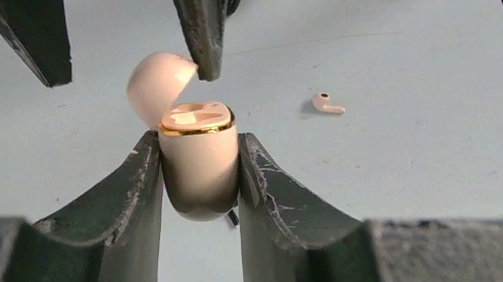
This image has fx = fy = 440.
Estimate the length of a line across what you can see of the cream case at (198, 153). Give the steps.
True span ≈ 5.1 cm
Endpoints: (158, 53), (224, 214)
Apparent span = sqrt((224 - 158)^2 + (214 - 53)^2) = 174 px
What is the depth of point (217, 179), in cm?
11.9
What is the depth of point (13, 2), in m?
0.107
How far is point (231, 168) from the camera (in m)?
0.122
